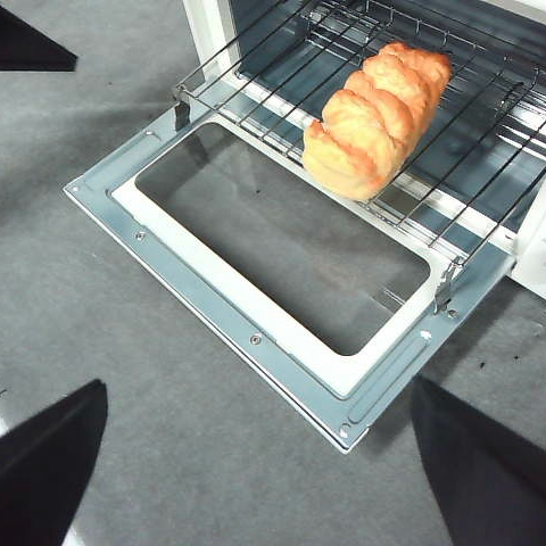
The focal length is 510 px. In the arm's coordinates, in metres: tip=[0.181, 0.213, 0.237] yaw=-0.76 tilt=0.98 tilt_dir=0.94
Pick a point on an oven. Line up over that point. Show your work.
Oven: at (336, 292)
Going straight down, the gripper lands at: (322, 529)
Error right in the picture ≈ 0.021 m
Error up in the picture ≈ 0.154 m
Picture right, in the arm's axes = (cos(yaw), sin(yaw)) = (cos(-0.76), sin(-0.76)) = (0.725, -0.689)
Picture up, in the arm's axes = (-sin(yaw), cos(yaw)) = (0.689, 0.725)
Move = error right × picture right + error up × picture up = 0.021 × (0.725, -0.689) + 0.154 × (0.689, 0.725) = (0.121, 0.097) m
Target = tip + move = (0.181, 0.213) + (0.121, 0.097) = (0.302, 0.310) m
Length of the move = √(0.121² + 0.097²) = 0.155 m
Lined up before the move (within 0.02 m)? 0.155 ≥ 0.02, so no
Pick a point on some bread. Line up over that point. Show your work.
Bread: at (377, 118)
Going straight down, the gripper lands at: (322, 529)
Error right in the picture ≈ 0.052 m
Error up in the picture ≈ 0.192 m
Picture right, in the arm's axes = (cos(yaw), sin(yaw)) = (cos(-0.76), sin(-0.76)) = (0.725, -0.689)
Picture up, in the arm's axes = (-sin(yaw), cos(yaw)) = (0.689, 0.725)
Move = error right × picture right + error up × picture up = 0.052 × (0.725, -0.689) + 0.192 × (0.689, 0.725) = (0.170, 0.103) m
Target = tip + move = (0.181, 0.213) + (0.170, 0.103) = (0.351, 0.316) m
Length of the move = √(0.170² + 0.103²) = 0.199 m
Lined up before the move (within 0.02 m)? 0.199 ≥ 0.02, so no
